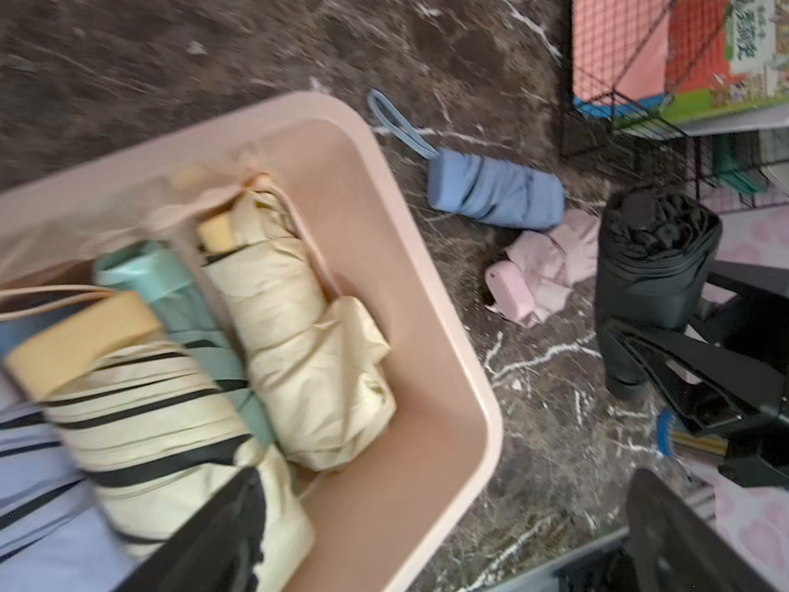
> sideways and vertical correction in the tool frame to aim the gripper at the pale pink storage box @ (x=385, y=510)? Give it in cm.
3 cm left / 14 cm down.
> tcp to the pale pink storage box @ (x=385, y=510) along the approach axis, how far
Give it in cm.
Approximately 9 cm.
